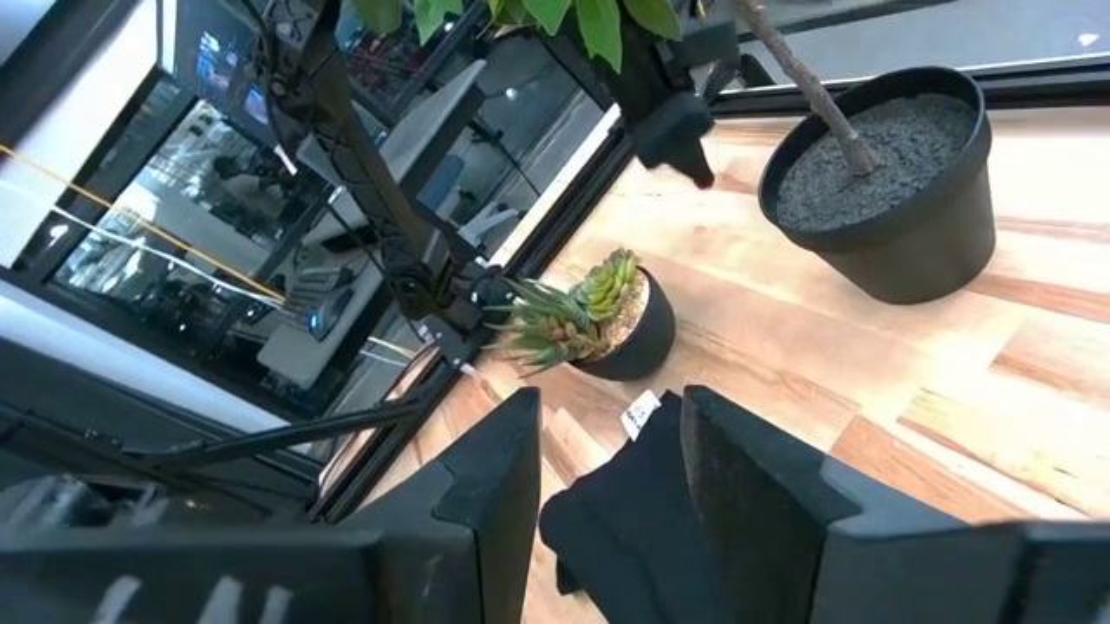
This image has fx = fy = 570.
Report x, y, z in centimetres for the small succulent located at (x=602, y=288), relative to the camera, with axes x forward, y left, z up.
(46.8, -3.1, 2.0)
